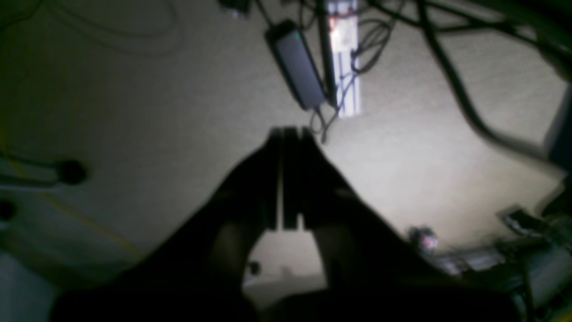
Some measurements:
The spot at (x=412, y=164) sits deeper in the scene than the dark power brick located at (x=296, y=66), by 11.9 in.
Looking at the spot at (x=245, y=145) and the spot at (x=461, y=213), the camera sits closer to the spot at (x=245, y=145).
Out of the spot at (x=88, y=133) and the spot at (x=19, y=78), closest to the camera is the spot at (x=19, y=78).
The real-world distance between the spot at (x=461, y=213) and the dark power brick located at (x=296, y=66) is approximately 41.1 in.
